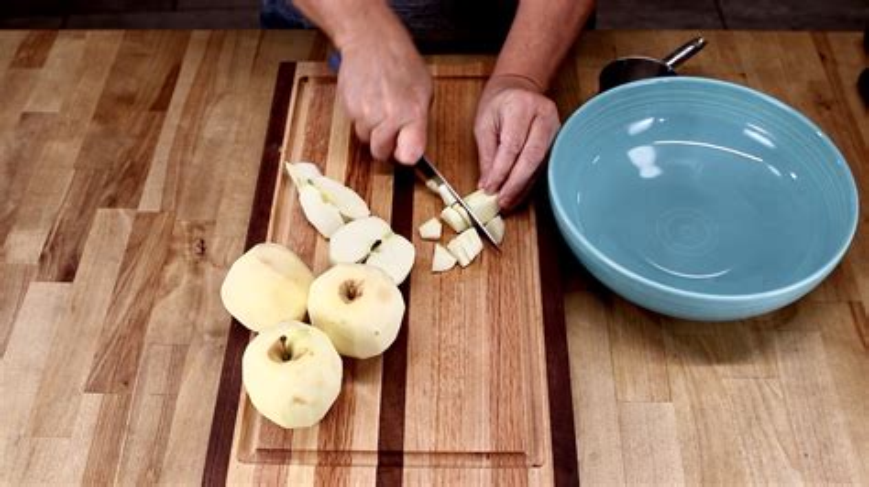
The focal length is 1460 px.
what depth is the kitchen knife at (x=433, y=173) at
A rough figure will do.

around 1.3 m

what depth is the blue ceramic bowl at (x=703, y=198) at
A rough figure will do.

around 1.3 m

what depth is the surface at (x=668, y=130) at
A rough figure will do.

around 1.3 m

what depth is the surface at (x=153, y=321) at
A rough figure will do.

around 1.3 m

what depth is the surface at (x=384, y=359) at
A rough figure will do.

around 1.2 m

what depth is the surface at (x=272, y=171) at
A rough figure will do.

around 1.3 m

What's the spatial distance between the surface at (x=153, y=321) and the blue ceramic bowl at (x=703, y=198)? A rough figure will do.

around 0.5 m

